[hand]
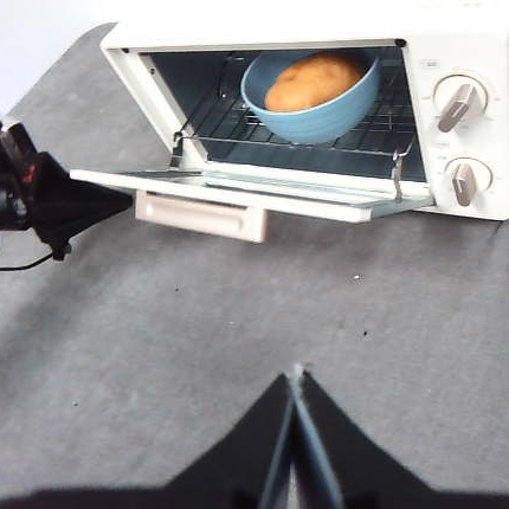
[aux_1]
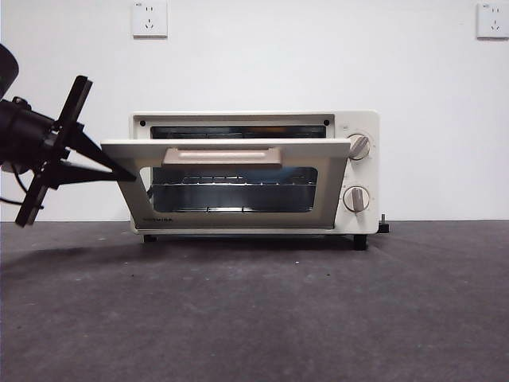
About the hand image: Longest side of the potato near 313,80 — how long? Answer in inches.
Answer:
Approx. 3in
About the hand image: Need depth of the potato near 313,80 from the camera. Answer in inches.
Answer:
Approx. 17in
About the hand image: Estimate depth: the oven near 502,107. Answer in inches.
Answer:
Approx. 14in
